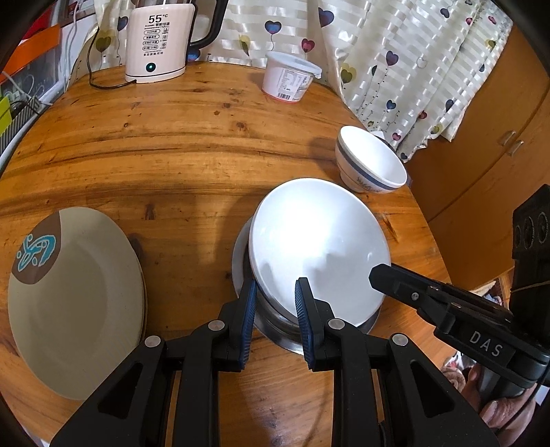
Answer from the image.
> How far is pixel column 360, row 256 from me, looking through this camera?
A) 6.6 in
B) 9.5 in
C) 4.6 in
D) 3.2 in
A
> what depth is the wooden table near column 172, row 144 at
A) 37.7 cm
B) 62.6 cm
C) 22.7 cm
C
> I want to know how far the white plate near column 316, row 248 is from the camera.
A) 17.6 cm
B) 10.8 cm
A
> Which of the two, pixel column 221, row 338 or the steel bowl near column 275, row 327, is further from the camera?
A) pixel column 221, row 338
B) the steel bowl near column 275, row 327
B
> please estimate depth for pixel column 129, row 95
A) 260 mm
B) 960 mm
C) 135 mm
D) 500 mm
A
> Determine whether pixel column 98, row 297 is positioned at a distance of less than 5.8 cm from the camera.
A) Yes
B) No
B
